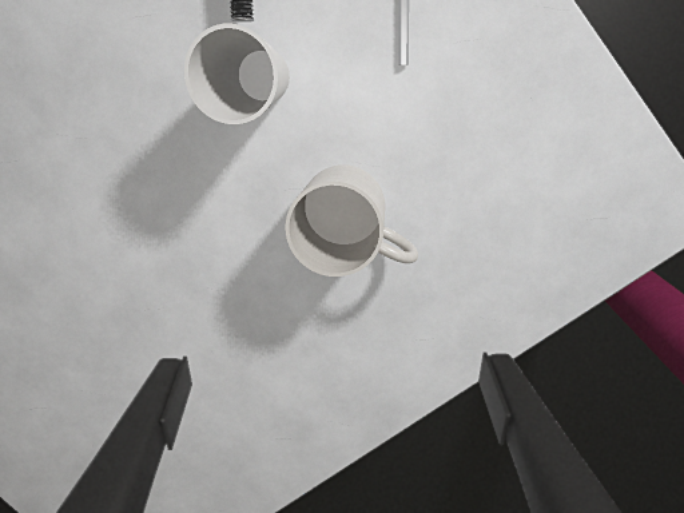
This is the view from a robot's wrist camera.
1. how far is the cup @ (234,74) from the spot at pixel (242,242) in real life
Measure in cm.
15.5 cm
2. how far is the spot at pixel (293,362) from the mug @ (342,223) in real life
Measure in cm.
16.0 cm
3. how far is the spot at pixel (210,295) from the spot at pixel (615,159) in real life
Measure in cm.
39.8 cm
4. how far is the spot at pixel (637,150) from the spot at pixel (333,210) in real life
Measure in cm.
27.0 cm
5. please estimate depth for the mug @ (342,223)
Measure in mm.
506 mm
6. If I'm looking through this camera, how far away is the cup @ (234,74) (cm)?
46.3 cm
